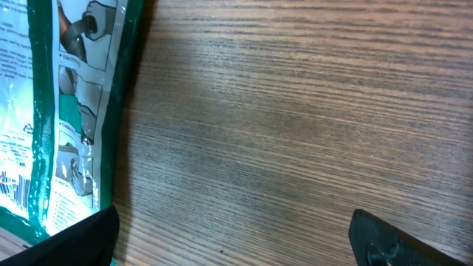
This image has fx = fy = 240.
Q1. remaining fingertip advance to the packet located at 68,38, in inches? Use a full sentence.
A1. The forward distance from the fingertips along the gripper's axis to the packet located at 68,38 is 3.3 inches.

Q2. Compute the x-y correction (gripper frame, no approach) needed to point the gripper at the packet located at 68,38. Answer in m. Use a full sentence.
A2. To line the gripper up with the packet located at 68,38 in its own frame, it should move 0.102 meters left and 0.063 meters up.

